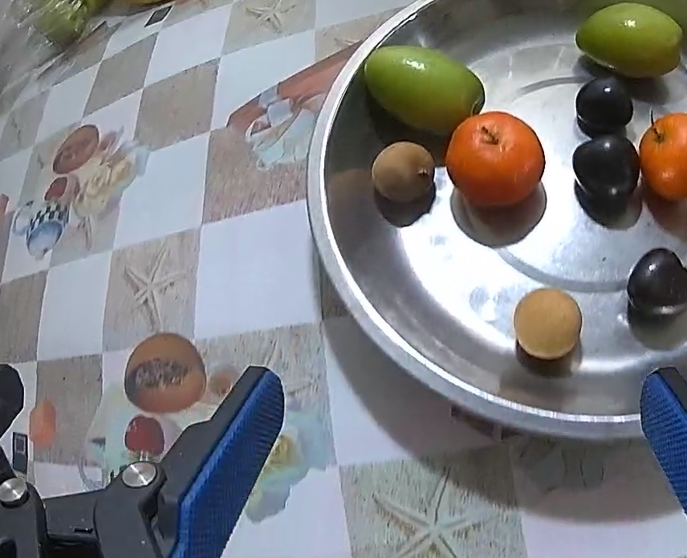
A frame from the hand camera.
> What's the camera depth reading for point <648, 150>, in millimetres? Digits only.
164
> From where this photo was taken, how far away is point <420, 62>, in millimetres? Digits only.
199
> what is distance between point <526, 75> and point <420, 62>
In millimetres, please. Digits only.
63
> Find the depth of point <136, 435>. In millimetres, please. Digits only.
225
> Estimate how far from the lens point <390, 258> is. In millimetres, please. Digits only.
202
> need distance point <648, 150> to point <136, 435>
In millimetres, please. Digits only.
269
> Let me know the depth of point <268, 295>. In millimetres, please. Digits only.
226
